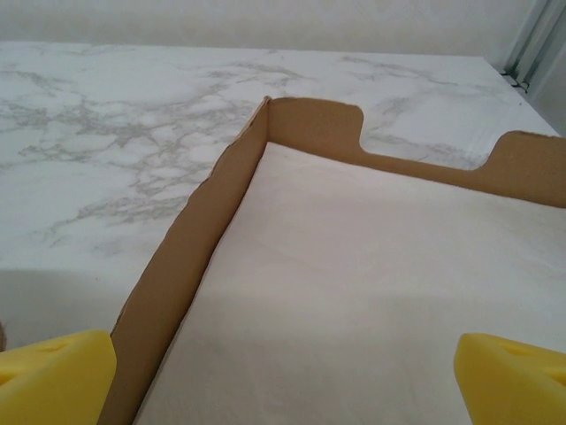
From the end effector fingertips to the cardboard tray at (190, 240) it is 8.7 cm.
